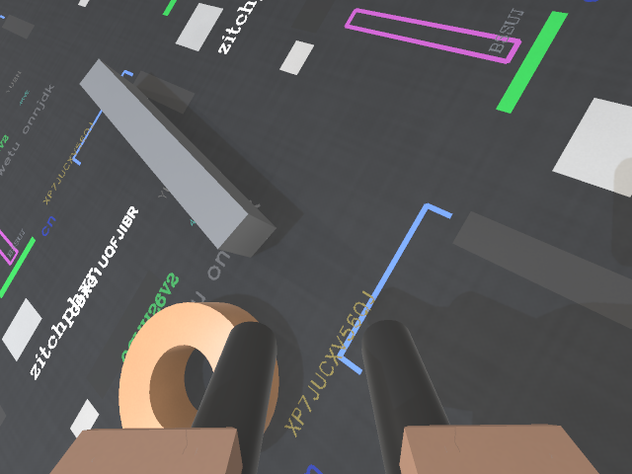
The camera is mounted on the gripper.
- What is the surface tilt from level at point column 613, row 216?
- 0 deg
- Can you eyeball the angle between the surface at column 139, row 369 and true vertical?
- 90 deg
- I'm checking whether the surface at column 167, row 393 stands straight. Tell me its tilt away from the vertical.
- 0 deg
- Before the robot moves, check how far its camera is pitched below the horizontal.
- 67 deg
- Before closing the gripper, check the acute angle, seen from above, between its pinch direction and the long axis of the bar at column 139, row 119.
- 45 deg
